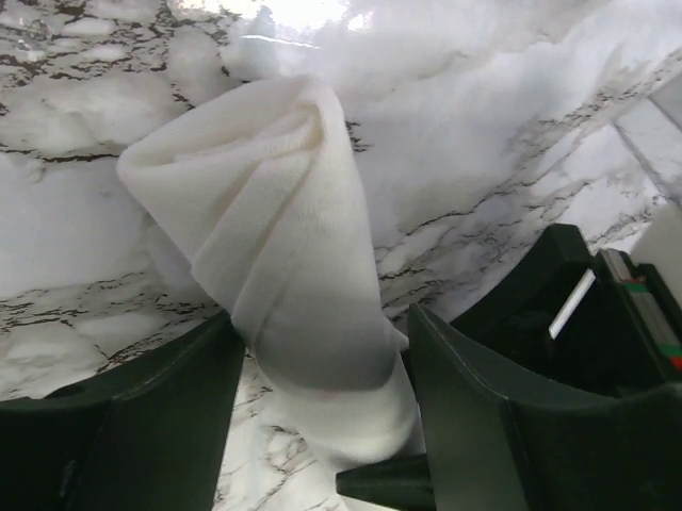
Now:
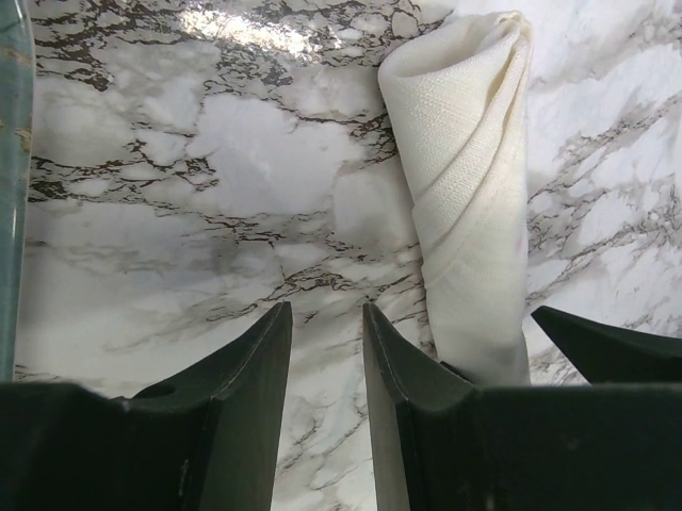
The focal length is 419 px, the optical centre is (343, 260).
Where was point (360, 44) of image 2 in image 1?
[117, 40]
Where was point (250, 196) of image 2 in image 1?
[3, 272]
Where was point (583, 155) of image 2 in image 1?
[546, 144]
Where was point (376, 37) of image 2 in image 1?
[144, 27]
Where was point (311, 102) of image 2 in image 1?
[57, 136]
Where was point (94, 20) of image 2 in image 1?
out of view
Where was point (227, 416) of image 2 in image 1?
on the gripper
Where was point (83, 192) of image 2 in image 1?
out of view
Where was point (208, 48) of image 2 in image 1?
out of view
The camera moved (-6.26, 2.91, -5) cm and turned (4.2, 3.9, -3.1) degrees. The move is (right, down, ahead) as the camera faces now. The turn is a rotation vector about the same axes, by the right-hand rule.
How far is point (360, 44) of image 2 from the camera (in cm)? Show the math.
Same point in image 1: (117, 40)
Lens distortion: small
With the camera's turn undone = (117, 40) rotated by (-4.2, -3.9, 3.1) degrees = (100, 58)
Shift in x = 100 - 360 = -260 px
Pixels from centre = 100 - 343 = -243 px
Depth = (focal length · move right - pixels from centre · move ahead) / shift = (419 · (-6.26) - (-243) · (-5)) / (-260) = (-2622.94 - 1215) / (-260) = -3837.94 / (-260) = 14.8 cm
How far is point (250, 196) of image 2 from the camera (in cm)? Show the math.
Same point in image 1: (3, 272)
Lens distortion: small
With the camera's turn undone = (3, 272) rotated by (-4.2, -3.9, 3.1) degrees = (-49, 284)
Shift in x = -49 - 250 = -299 px
Pixels from centre = -49 - 343 = -392 px
Depth = (focal length · move right - pixels from centre · move ahead) / shift = (419 · (-6.26) - (-392) · (-5)) / (-299) = (-2622.94 - 1960) / (-299) = -4582.94 / (-299) = 15.3 cm
